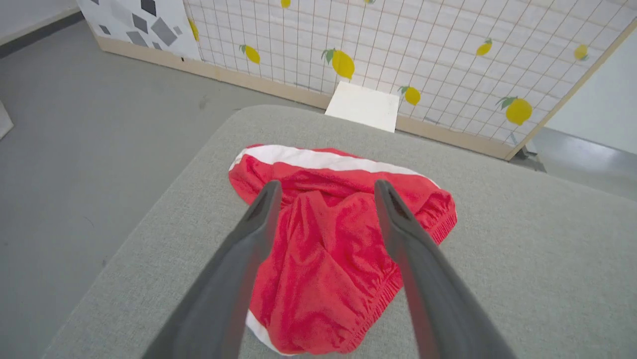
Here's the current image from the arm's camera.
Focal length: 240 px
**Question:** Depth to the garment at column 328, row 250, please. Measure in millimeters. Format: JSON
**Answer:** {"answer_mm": 209}

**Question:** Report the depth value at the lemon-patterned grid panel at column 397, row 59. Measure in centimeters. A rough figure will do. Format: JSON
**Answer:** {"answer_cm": 76}

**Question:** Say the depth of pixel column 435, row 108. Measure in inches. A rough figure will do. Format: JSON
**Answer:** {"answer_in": 33}

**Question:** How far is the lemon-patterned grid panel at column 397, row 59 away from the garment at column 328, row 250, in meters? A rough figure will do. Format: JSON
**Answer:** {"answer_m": 0.74}

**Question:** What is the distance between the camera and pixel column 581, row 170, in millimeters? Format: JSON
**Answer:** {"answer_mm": 926}

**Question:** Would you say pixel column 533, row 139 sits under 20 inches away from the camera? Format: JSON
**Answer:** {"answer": false}

